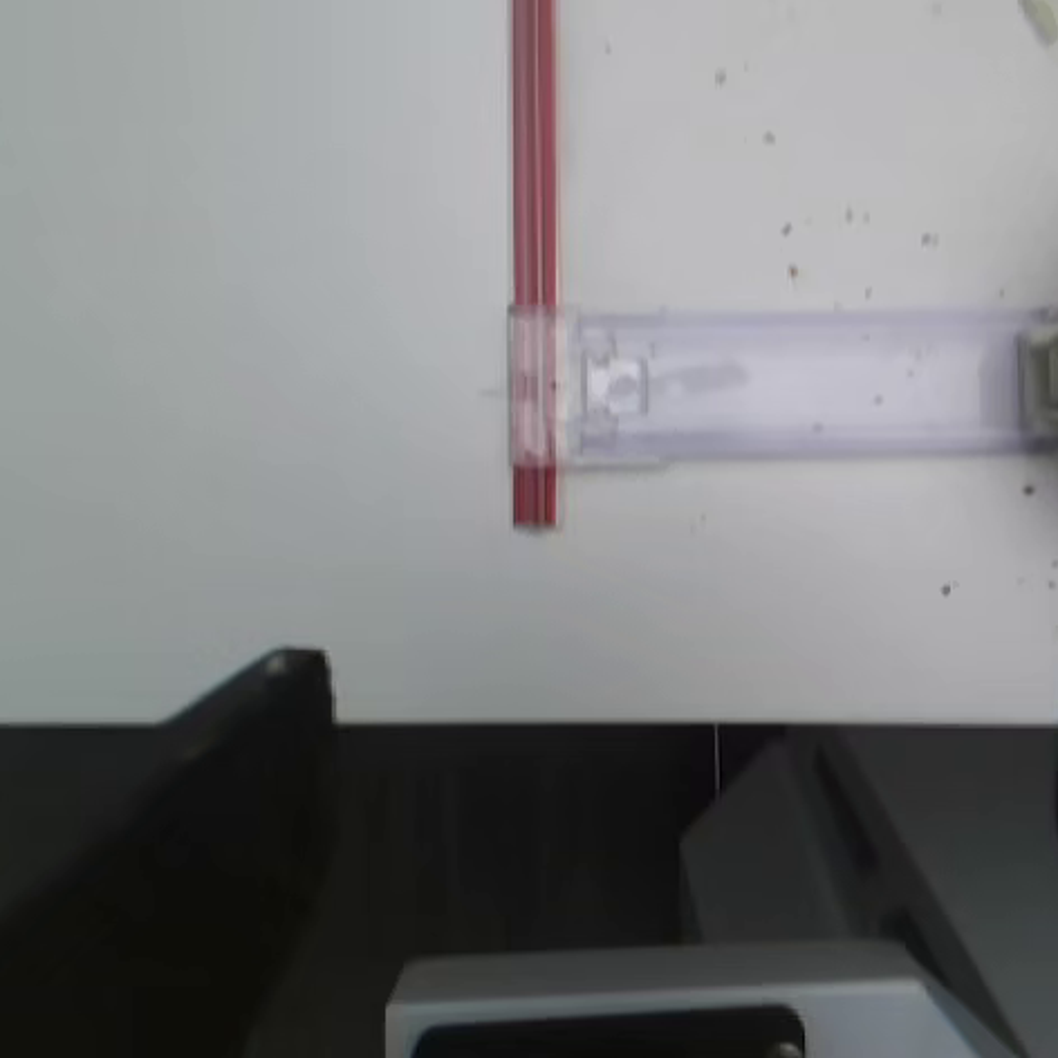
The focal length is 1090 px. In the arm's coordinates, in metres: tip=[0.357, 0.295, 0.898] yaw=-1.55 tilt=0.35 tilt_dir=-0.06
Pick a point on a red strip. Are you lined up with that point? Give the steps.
Red strip: at (527, 151)
Going straight down, the gripper lands at: (675, 573)
Offset right in the picture ≈ -0.034 m
Offset up in the picture ≈ 0.101 m
Picture right, in the arm's axes = (cos(yaw), sin(yaw)) = (cos(-1.55), sin(-1.55)) = (0.021, -1.000)
Picture up, in the arm's axes = (-sin(yaw), cos(yaw)) = (1.000, 0.021)
Move = offset right · picture right + offset up · picture up = -0.034 · (0.021, -1.000) + 0.101 · (1.000, 0.021) = (0.100, 0.036) m
New position = tip + move = (0.357, 0.295) + (0.100, 0.036) = (0.457, 0.331) m
Length of the move = √(0.100² + 0.036²) = 0.106 m
Lined up (within 0.02 m)? 0.106 ≥ 0.02, so no
